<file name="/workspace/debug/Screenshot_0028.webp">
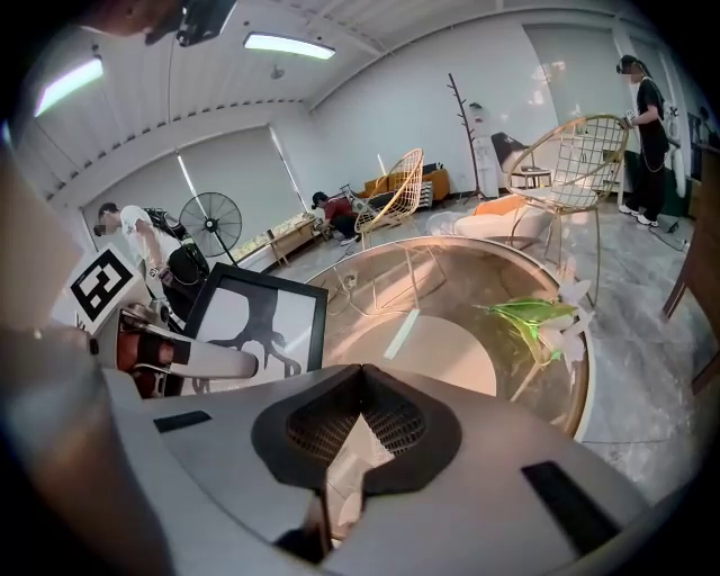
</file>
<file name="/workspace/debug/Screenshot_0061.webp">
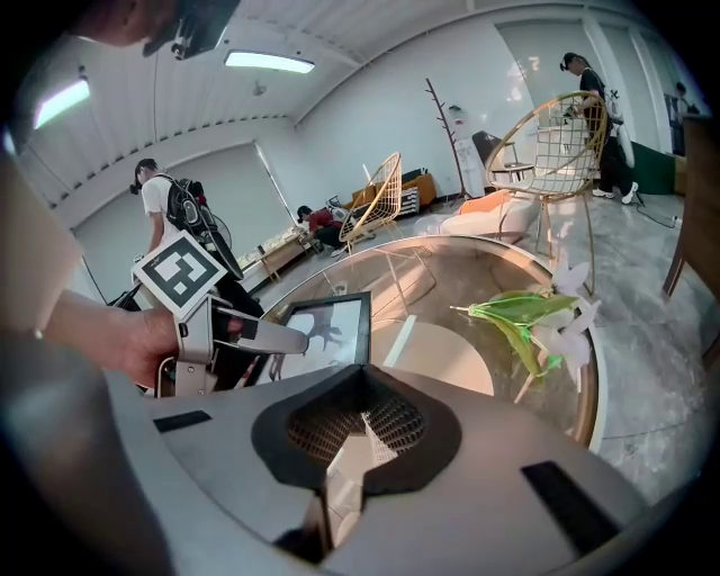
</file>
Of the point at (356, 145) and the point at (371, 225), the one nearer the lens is the point at (371, 225).
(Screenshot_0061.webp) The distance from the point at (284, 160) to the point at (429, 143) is 2.76 meters.
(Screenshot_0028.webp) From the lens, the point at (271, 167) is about 2.64 meters away.
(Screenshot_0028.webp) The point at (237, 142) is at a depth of 2.07 meters.
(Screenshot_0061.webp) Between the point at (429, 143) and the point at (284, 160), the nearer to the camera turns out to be the point at (429, 143).
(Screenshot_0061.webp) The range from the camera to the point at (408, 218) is 2.45 meters.
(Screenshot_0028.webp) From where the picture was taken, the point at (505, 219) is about 0.68 meters away.
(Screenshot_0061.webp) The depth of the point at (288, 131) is 2.80 meters.
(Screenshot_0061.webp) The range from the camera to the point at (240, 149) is 2.29 meters.
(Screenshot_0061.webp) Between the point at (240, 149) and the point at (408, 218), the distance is 3.36 meters.
